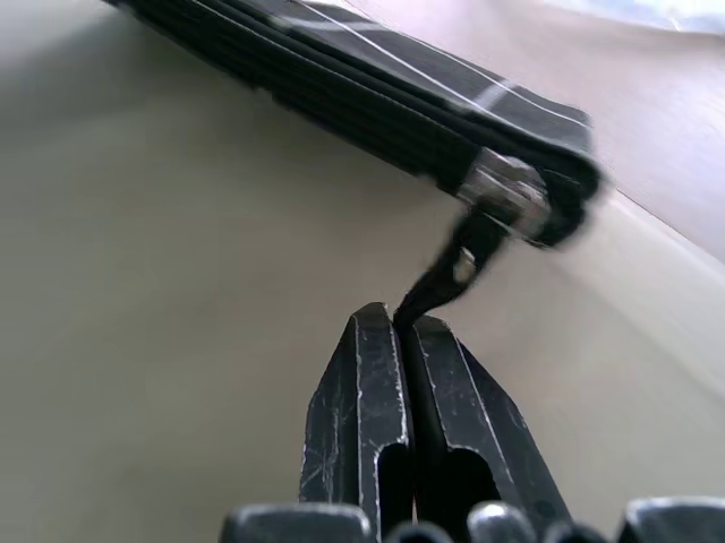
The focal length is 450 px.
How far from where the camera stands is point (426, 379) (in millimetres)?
67

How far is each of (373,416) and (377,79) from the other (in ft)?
0.217

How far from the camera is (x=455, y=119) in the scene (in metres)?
0.084

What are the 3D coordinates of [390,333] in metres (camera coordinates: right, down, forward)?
(0.006, 0.011, 0.077)

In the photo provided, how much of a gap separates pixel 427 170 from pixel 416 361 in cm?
3.8

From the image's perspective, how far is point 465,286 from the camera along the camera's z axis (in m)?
0.081

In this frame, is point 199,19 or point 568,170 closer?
point 568,170

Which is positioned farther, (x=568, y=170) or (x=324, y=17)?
(x=324, y=17)

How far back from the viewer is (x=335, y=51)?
95mm

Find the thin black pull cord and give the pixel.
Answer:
[448,277]

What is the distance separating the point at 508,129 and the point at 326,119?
42mm

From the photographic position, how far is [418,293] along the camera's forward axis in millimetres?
84

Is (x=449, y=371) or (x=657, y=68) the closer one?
(x=449, y=371)

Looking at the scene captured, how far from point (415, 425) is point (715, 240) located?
147 millimetres

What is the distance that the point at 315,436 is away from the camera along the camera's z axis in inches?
2.37

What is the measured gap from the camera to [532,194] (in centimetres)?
7.9

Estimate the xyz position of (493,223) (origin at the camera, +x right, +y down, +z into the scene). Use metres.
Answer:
(0.025, -0.009, 0.081)

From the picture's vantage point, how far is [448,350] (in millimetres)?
74

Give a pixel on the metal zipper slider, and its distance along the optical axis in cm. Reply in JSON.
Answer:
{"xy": [506, 195], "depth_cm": 8.0}
